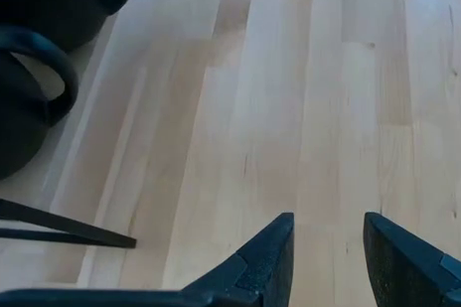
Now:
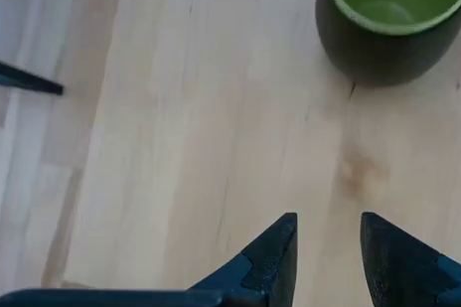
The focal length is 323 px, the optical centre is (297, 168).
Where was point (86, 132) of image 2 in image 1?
[159, 280]
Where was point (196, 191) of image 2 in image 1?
out of view
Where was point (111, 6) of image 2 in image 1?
[180, 172]
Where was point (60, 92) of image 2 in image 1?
[133, 246]
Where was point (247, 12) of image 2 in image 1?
[291, 171]
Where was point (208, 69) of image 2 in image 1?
[264, 216]
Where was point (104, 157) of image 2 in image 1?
hidden
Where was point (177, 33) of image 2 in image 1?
[236, 190]
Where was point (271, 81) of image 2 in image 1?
[317, 223]
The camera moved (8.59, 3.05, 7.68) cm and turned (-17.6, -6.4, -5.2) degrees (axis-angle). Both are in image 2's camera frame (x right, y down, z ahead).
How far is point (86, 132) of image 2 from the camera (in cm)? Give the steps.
Match in image 1: (159, 280)
Lens distortion: small
Corrected for the turn = (159, 280) rotated by (17.6, 6.4, 5.2) degrees = (201, 164)
Parallax in x = 201 − 86 = 115 px
Pixels from centre = 201 − 297 = -96 px
Depth = (focal length × move right − pixels from centre × move ahead) ÷ parallax = (323 × 8.59 − (-96) × 7.68) ÷ 115 = (2774.57 − (-737.28)) ÷ 115 = 3511.85 ÷ 115 = 30.5 cm
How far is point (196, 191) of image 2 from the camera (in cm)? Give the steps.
Match in image 1: out of view, so can't triangulate
Depth ≈ 29.0 cm
